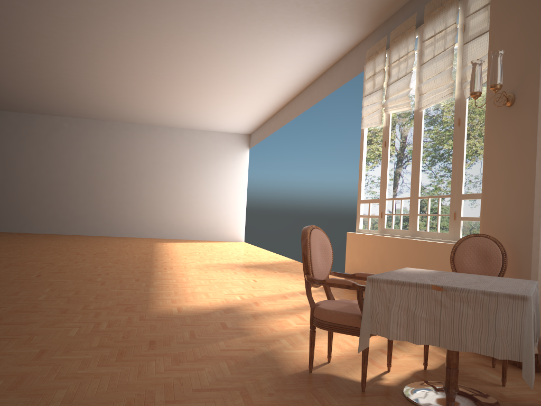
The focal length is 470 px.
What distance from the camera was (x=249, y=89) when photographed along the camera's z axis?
11.2 meters

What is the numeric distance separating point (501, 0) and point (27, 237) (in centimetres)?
1371

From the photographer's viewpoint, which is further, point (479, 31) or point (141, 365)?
point (479, 31)

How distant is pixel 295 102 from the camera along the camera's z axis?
1163 cm

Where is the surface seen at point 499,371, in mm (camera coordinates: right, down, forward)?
(1568, 1113, 3208)

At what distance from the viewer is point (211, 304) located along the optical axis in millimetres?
5009

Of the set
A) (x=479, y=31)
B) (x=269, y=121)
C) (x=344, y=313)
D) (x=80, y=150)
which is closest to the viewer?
(x=344, y=313)

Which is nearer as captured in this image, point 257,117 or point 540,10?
point 540,10

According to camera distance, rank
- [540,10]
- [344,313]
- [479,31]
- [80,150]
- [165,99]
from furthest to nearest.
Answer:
[80,150], [165,99], [479,31], [540,10], [344,313]

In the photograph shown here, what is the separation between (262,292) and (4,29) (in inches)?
259

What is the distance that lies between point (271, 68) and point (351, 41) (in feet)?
7.09

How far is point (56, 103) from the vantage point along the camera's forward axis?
13987 millimetres

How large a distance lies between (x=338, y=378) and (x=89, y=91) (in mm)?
11511

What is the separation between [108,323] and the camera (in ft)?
12.9

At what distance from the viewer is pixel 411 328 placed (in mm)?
2381

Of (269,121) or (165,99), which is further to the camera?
(269,121)

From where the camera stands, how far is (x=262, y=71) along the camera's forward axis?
9.80 metres

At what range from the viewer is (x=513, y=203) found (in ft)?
11.3

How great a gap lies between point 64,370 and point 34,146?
14.9 metres

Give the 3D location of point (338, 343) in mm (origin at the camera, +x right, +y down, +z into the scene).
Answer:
(542, 1067, 3714)

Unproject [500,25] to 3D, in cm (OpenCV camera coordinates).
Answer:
(181, -145, 370)

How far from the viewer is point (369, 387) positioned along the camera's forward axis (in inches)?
108

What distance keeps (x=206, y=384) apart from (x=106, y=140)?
1499 centimetres
